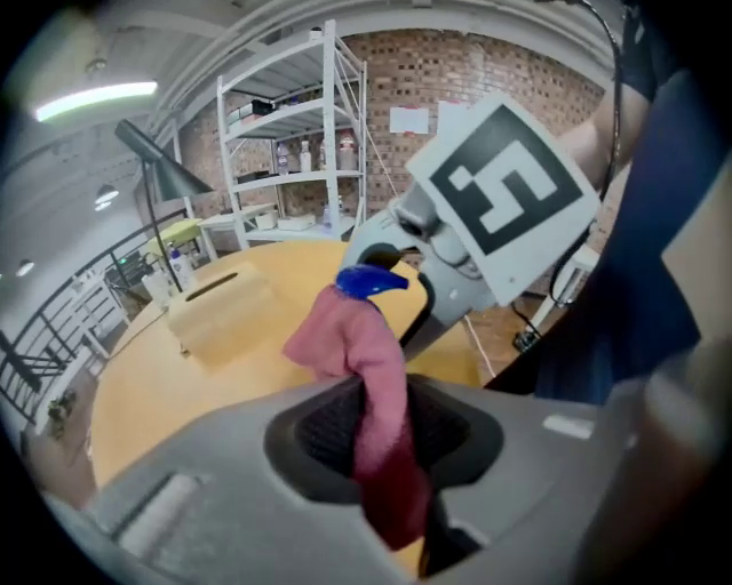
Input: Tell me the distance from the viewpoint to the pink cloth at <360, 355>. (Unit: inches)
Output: 3.7 inches.
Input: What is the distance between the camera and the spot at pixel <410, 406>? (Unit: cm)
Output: 8.9 centimeters.
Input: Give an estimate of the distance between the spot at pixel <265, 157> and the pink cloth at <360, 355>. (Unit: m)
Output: 2.125 meters.
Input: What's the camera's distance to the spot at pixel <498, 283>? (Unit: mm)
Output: 67 millimeters.
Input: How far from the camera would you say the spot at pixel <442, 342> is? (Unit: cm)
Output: 29.9 centimeters.
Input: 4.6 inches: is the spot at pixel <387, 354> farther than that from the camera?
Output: Nope.
